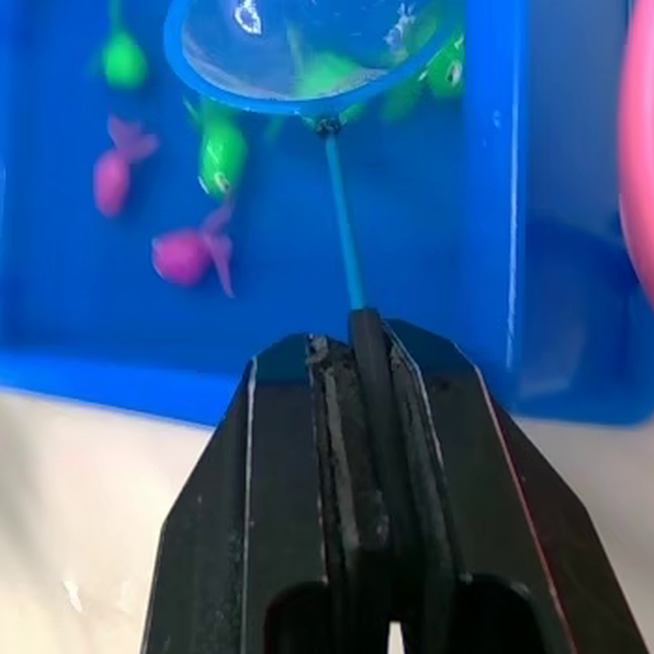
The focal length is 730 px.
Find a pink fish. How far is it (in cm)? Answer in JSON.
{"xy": [133, 144], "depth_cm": 26.0}
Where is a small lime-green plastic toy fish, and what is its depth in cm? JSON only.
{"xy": [224, 144], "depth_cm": 22.1}
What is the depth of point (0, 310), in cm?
30.1
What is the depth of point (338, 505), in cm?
6.3
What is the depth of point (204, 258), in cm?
22.9
